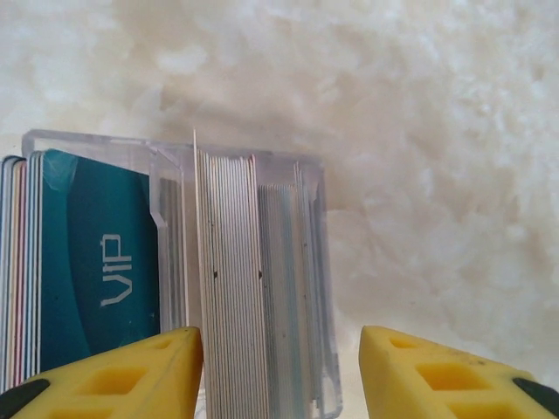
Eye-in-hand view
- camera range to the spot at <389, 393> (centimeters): 7.1
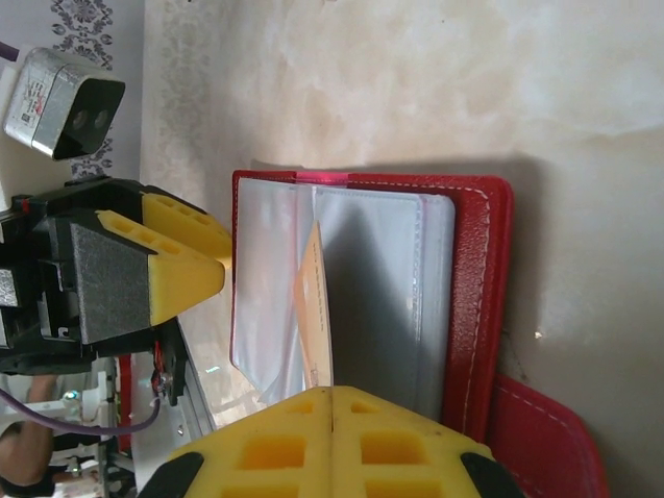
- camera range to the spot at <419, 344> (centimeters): 9.6
